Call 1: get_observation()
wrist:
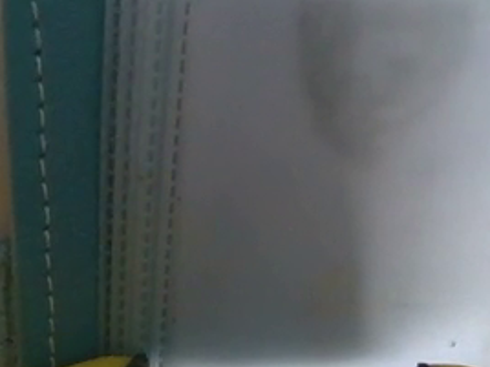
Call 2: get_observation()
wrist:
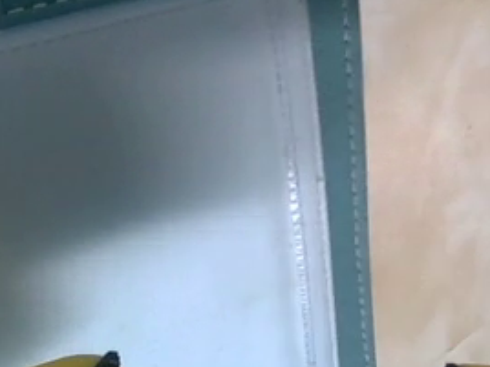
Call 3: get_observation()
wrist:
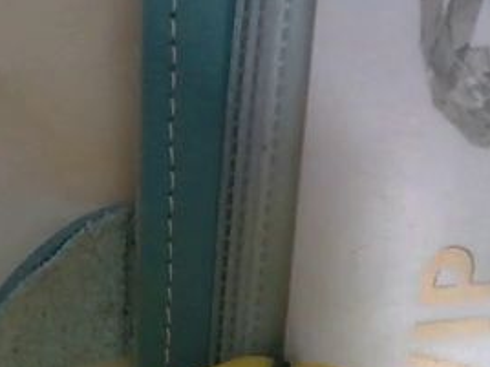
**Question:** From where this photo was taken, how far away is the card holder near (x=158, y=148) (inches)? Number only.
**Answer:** 3.2

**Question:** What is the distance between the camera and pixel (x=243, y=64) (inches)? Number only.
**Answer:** 3.1

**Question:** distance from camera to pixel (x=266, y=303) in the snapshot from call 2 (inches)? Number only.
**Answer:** 5.0

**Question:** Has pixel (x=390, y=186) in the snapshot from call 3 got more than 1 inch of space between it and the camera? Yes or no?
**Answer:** yes

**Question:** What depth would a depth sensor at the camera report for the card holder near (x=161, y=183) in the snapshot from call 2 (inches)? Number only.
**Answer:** 4.3

